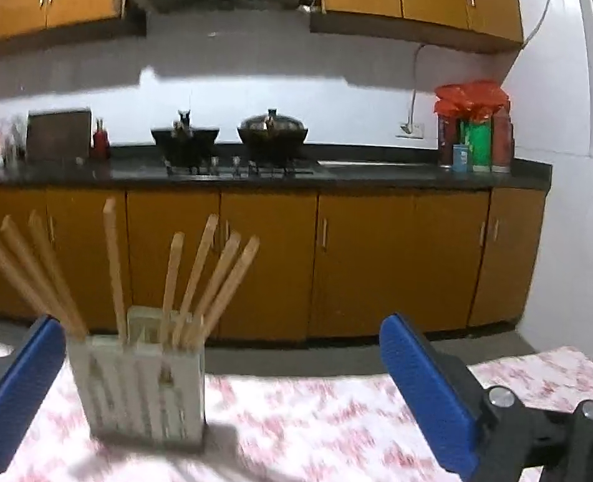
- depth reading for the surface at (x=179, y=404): 34 centimeters.
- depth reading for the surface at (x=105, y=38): 165 centimeters.
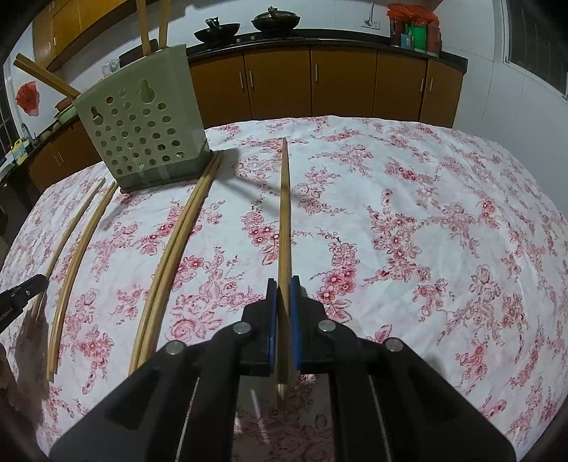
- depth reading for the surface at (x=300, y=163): 22 centimeters.
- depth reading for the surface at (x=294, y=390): 9 centimeters.
